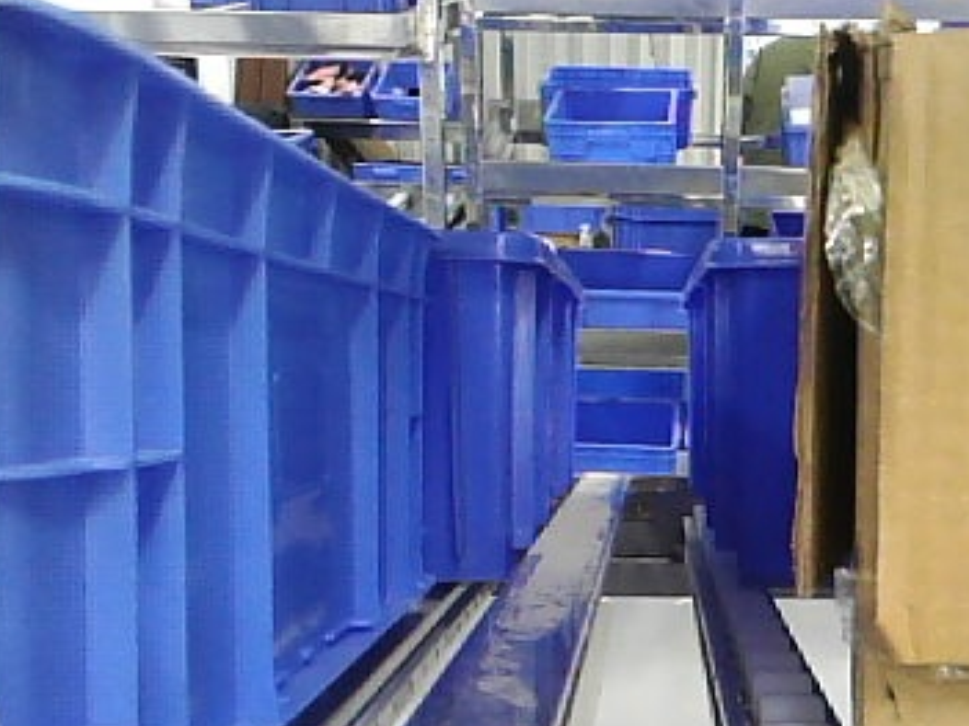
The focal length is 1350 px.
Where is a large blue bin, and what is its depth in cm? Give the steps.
Position in the image: (501, 329)
Opposite edges: (491, 577), (505, 233)
Apparent size = √((505 - 491)² + (577 - 233)²) = 344 px
Physical size ≈ 16.2 cm
Distance from the camera = focal length · physical size / apparent size = 1350 · 16.2 / 344 = 63.6 cm
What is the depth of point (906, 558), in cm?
32.5
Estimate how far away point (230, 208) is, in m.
0.314
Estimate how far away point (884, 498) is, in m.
0.324
